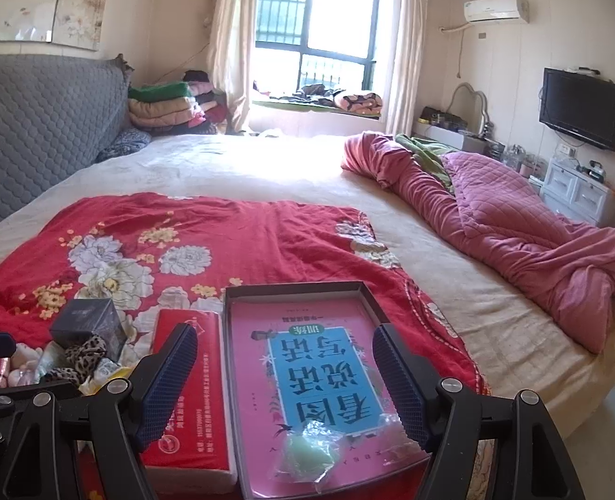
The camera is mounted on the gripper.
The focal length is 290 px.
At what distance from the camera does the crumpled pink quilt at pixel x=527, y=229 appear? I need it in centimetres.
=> 63.3 cm or so.
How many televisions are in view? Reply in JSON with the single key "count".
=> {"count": 1}
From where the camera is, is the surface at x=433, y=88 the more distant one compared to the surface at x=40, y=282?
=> Yes.
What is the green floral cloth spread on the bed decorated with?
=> The floral cloth spread on the bed is red, not green, and it has white and yellowish flowers on it.
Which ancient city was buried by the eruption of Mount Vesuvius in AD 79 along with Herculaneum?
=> Pompeii was buried along with Herculaneum.
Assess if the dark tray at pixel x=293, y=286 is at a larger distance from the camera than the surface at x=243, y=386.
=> Yes.
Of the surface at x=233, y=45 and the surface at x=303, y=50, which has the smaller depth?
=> The surface at x=233, y=45, it seems.
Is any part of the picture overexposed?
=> Yes, the window and the part of the bed nearest it are washed out by bright daylight.
